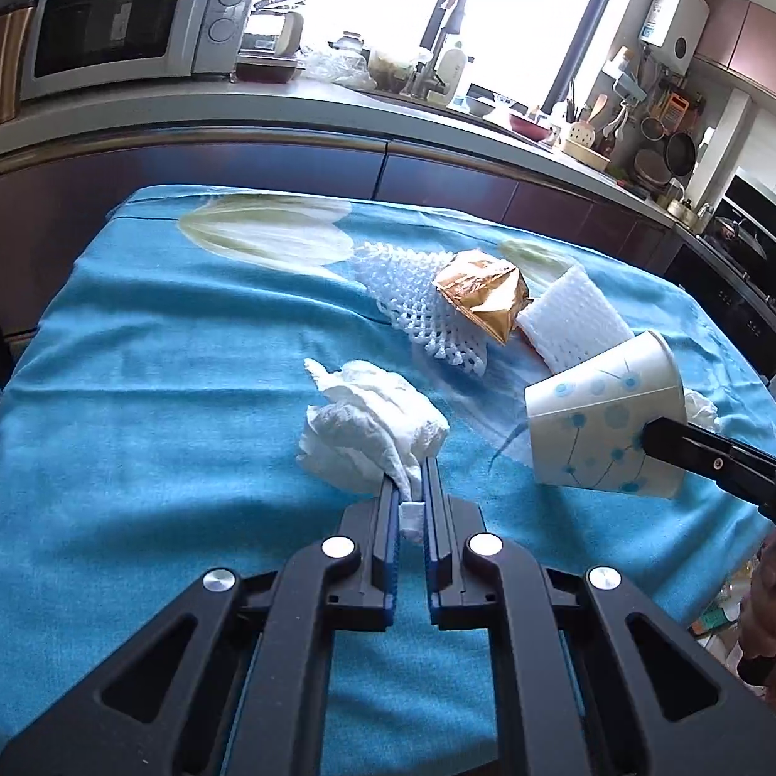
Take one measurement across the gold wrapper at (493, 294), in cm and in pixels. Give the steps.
Actual size ≈ 6.1 cm
Endpoints: (451, 261), (518, 313)
Apparent size = √((518 - 451)² + (313 - 261)²) = 85 px
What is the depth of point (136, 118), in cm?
32.6
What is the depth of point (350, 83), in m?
0.775
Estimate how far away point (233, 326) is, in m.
0.209
